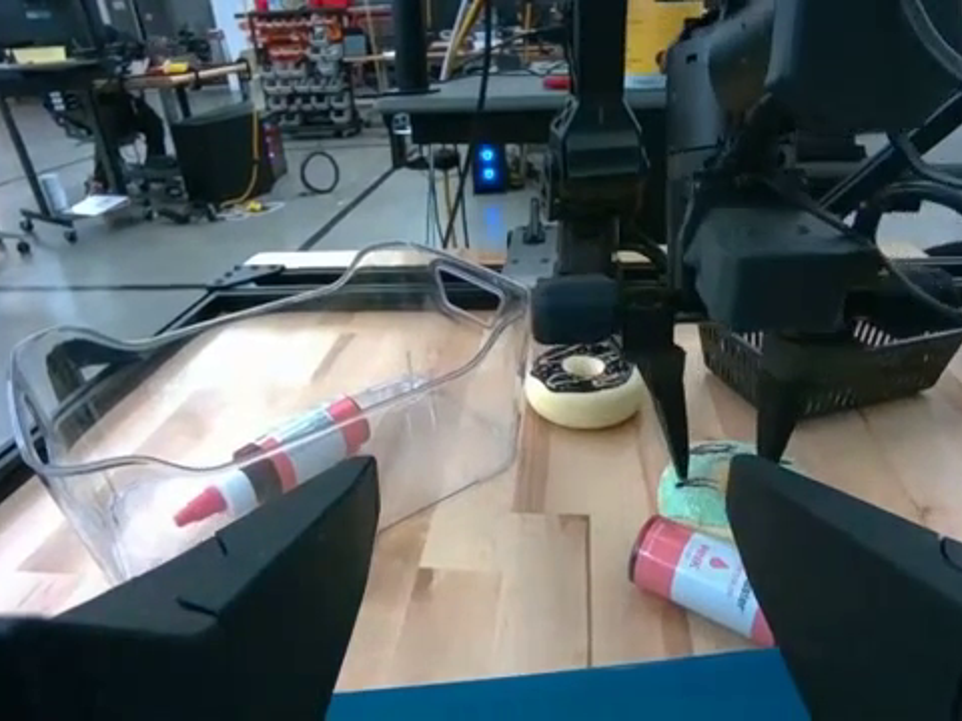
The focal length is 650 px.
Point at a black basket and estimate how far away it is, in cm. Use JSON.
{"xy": [804, 379], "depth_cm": 30.7}
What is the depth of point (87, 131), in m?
3.933
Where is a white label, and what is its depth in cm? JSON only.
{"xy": [712, 589], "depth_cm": 27.8}
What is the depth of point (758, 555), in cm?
9.6
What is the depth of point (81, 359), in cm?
49.3
